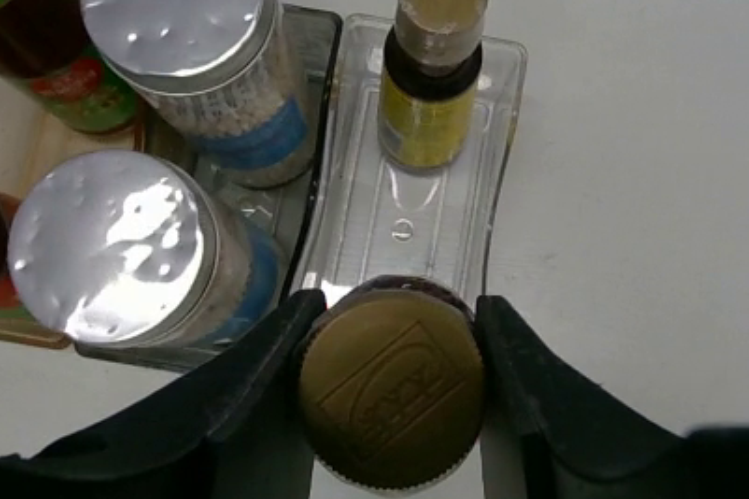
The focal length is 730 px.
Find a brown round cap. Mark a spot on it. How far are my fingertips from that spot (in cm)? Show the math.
Where the fingertips would meet: at (402, 308), depth ≈ 14.9 cm
Brown round cap: at (393, 363), depth ≈ 10.9 cm
Ahead = object depth - fingertip depth = 10.9 - 14.9 = -4.0 cm
Right of the fingertips ≈ 0.0 cm
Down from the fingertips ≈ 0.4 cm
Distance = √(ahead² + right² + down²) = √((-4.0)² + 0.0² + 0.4²) = 4.0 cm
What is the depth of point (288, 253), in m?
0.356
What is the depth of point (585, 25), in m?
0.385
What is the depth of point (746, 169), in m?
0.373
